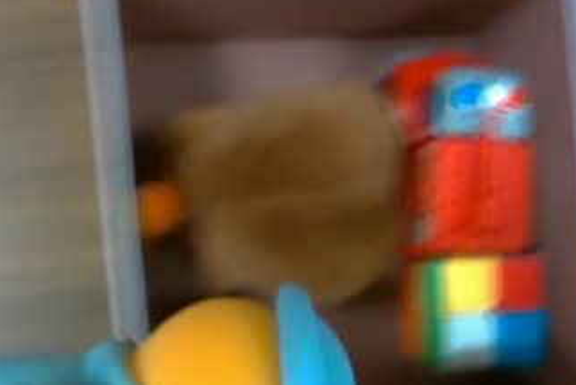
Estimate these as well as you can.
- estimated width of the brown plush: 0.086 m.
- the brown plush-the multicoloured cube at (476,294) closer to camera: The brown plush.
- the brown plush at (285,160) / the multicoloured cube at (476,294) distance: 0.110 m.
